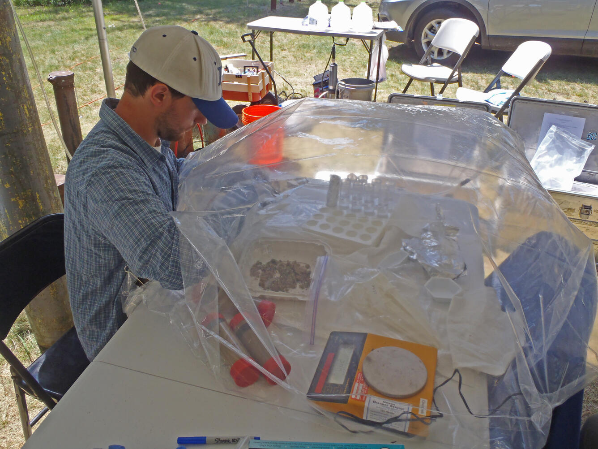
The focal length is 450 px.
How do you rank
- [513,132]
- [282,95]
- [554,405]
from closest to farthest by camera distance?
[554,405] < [513,132] < [282,95]

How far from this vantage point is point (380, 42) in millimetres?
4305

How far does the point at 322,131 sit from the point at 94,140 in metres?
0.76

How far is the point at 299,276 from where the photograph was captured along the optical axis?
111cm

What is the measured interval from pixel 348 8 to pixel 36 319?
3.67 m

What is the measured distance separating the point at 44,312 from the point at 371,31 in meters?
3.44

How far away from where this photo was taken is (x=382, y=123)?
1.68 meters

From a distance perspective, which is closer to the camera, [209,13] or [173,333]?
[173,333]

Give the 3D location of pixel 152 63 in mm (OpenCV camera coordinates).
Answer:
(-416, -455, 1277)

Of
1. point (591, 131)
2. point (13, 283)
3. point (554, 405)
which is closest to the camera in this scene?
point (554, 405)

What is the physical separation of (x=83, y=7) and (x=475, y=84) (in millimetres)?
8095

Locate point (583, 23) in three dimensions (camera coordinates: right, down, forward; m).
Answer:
(3.20, -2.25, 5.05)

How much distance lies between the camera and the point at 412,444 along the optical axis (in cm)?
81

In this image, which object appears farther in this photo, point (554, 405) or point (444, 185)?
point (444, 185)

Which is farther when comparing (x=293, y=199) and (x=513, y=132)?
(x=513, y=132)

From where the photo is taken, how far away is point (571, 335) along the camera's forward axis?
95cm

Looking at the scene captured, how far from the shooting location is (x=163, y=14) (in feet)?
28.0

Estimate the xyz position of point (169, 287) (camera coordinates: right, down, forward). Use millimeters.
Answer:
(-311, 152, 1086)

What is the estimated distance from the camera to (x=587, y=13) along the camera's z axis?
4.98 m

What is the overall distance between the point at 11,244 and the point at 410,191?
1.17 meters

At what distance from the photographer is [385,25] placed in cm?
427

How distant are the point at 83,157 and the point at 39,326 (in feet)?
3.55

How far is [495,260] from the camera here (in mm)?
1146
